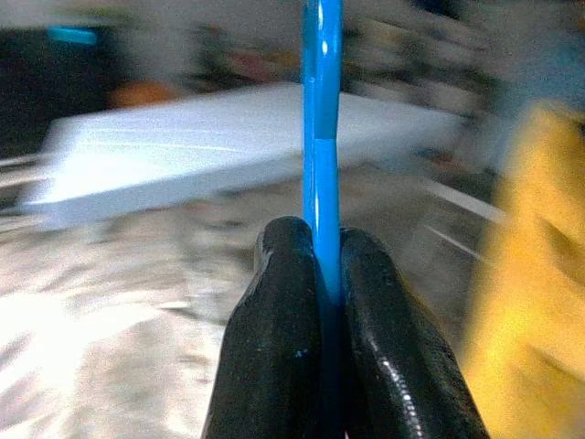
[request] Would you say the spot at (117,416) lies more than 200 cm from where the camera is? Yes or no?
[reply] no
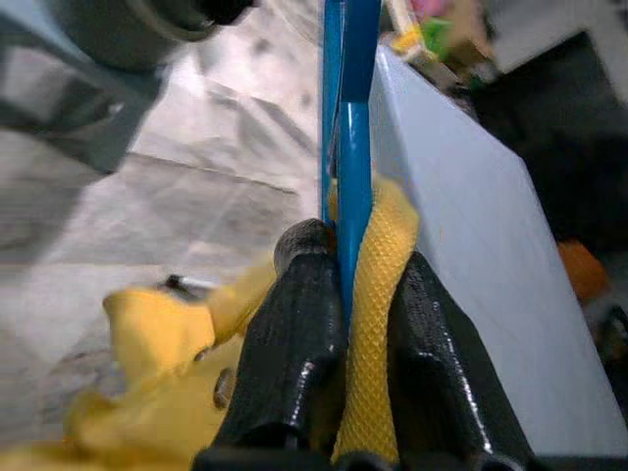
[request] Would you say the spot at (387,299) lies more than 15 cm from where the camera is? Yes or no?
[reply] no
